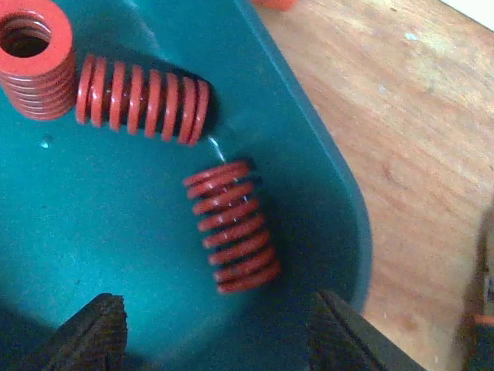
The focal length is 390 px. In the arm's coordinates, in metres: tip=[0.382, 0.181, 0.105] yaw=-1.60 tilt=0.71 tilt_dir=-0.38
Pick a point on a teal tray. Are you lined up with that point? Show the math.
Teal tray: pixel (28, 218)
Where the gripper would land, going straight down: (168, 283)
Offset right in the image ≈ -0.060 m
Offset up in the image ≈ 0.028 m
Image right, in the arm's axes = (cos(yaw), sin(yaw)) = (cos(-1.60), sin(-1.60)) = (-0.029, -1.000)
Image up, in the arm's axes = (-sin(yaw), cos(yaw)) = (1.000, -0.029)
Move = offset right × image right + offset up × image up = -0.060 × (-0.029, -1.000) + 0.028 × (1.000, -0.029) = (0.030, 0.059) m
Goal = tip + move = (0.382, 0.181) + (0.030, 0.059) = (0.412, 0.240) m
Distance to move = √(0.030² + 0.059²) = 0.066 m
Lined up (within 0.02 m)? 0.066 ≥ 0.02, so no
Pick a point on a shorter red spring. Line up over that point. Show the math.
Shorter red spring: pixel (243, 253)
Where the gripper would land, going straight down: (168, 283)
Offset right in the image ≈ 0.027 m
Offset up in the image ≈ 0.014 m
Image right, in the arm's axes = (cos(yaw), sin(yaw)) = (cos(-1.60), sin(-1.60)) = (-0.029, -1.000)
Image up, in the arm's axes = (-sin(yaw), cos(yaw)) = (1.000, -0.029)
Move = offset right × image right + offset up × image up = 0.027 × (-0.029, -1.000) + 0.014 × (1.000, -0.029) = (0.013, -0.027) m
Goal = tip + move = (0.382, 0.181) + (0.013, -0.027) = (0.395, 0.154) m
Distance to move = √(0.013² + (-0.027)²) = 0.030 m
Lined up before moving (within 0.02 m)? 0.030 ≥ 0.02, so no
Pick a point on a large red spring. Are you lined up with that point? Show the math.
Large red spring: pixel (23, 35)
Where the gripper would land, going straight down: (168, 283)
Offset right in the image ≈ -0.060 m
Offset up in the image ≈ 0.089 m
Image right, in the arm's axes = (cos(yaw), sin(yaw)) = (cos(-1.60), sin(-1.60)) = (-0.029, -1.000)
Image up, in the arm's axes = (-sin(yaw), cos(yaw)) = (1.000, -0.029)
Move = offset right × image right + offset up × image up = -0.060 × (-0.029, -1.000) + 0.089 × (1.000, -0.029) = (0.091, 0.057) m
Goal = tip + move = (0.382, 0.181) + (0.091, 0.057) = (0.473, 0.238) m
Distance to move = √(0.091² + 0.057²) = 0.107 m
Lined up (within 0.02 m)? 0.107 ≥ 0.02, so no
